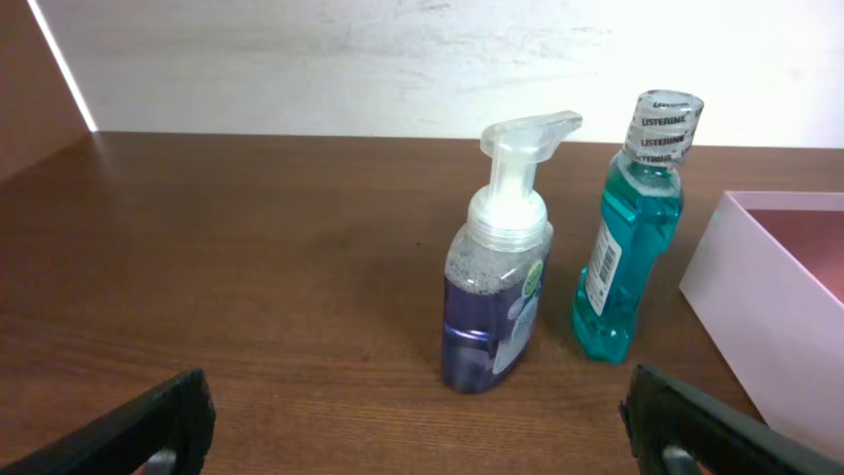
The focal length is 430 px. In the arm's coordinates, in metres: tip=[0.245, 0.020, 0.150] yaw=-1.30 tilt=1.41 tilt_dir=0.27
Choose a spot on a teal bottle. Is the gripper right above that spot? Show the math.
Teal bottle: at (642, 190)
Going straight down, the gripper lands: below the image
Error right in the image ≈ 0.120 m
Error up in the image ≈ 0.145 m
Image right, in the arm's axes = (cos(yaw), sin(yaw)) = (cos(-1.30), sin(-1.30)) = (0.267, -0.964)
Image up, in the arm's axes = (-sin(yaw), cos(yaw)) = (0.964, 0.267)
Move = error right × image right + error up × image up = 0.120 × (0.267, -0.964) + 0.145 × (0.964, 0.267) = (0.172, -0.077) m
New position = tip + move = (0.245, 0.020) + (0.172, -0.077) = (0.417, -0.057) m
Distance to move = √(0.172² + (-0.077)²) = 0.188 m
Lined up (within 0.02 m)? 0.188 ≥ 0.02, so no
